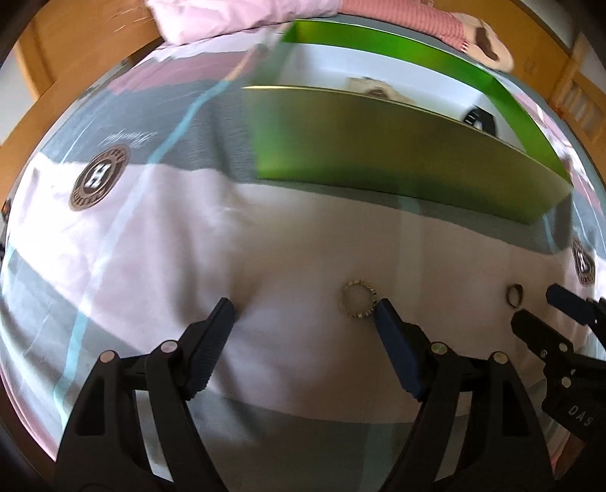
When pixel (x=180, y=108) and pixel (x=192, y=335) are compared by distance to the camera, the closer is pixel (x=192, y=335).
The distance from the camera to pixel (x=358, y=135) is 11.3 cm.
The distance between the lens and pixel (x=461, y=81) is 20.3 cm.
